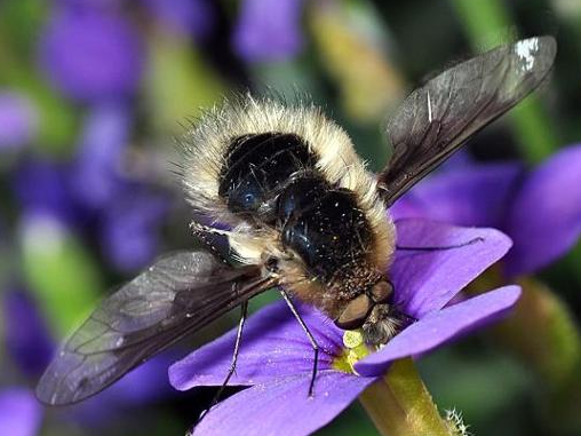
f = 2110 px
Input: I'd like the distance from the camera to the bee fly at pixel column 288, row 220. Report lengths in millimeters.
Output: 75
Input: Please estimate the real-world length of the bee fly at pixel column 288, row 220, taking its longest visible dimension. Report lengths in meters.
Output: 0.022
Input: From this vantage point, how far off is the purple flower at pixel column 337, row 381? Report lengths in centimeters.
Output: 7.2
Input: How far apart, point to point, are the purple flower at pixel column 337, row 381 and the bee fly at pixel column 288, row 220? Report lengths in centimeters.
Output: 0.7
